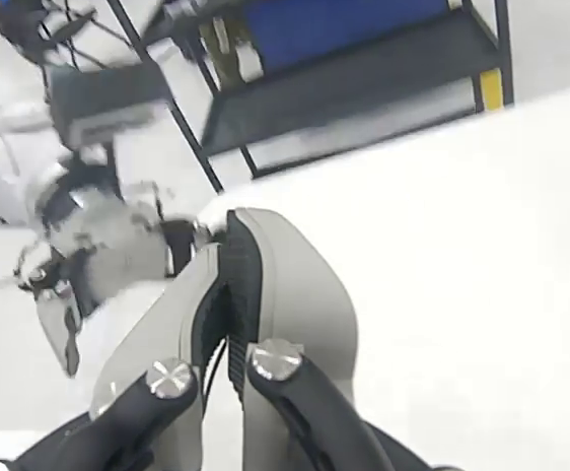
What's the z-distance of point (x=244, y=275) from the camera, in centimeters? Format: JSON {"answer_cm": 11.2}
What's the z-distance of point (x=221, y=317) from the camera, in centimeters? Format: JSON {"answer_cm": 11.5}
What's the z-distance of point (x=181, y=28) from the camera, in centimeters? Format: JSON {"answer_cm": 104.6}
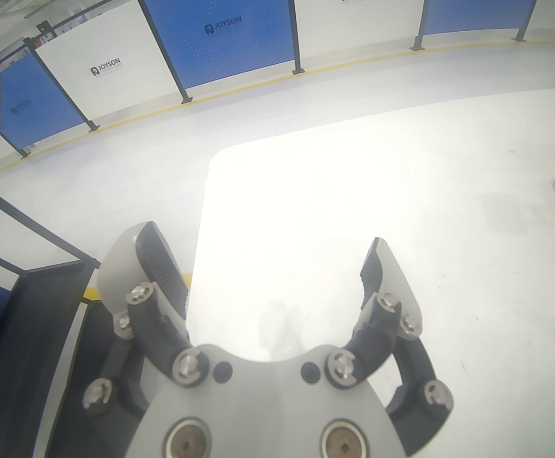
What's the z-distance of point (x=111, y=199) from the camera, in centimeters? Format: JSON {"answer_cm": 182.8}
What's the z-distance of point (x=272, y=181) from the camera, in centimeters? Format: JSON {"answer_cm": 37.6}
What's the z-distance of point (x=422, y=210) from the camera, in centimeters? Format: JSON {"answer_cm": 27.8}
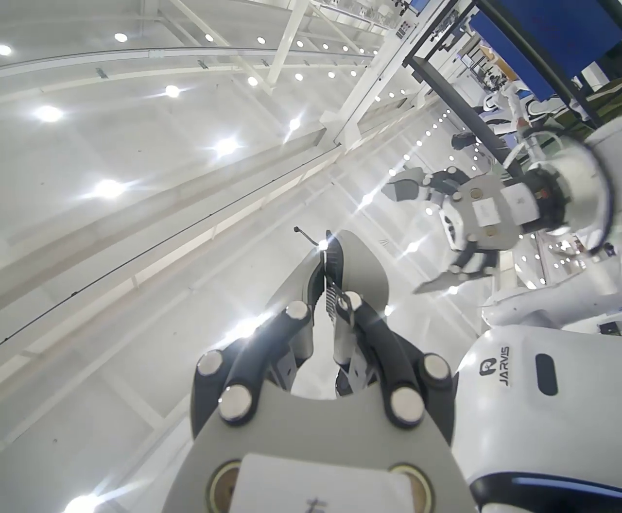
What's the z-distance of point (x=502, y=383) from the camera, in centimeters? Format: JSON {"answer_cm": 32.6}
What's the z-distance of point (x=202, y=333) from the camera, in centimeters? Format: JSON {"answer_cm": 296.7}
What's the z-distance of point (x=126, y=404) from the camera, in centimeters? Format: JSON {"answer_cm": 239.8}
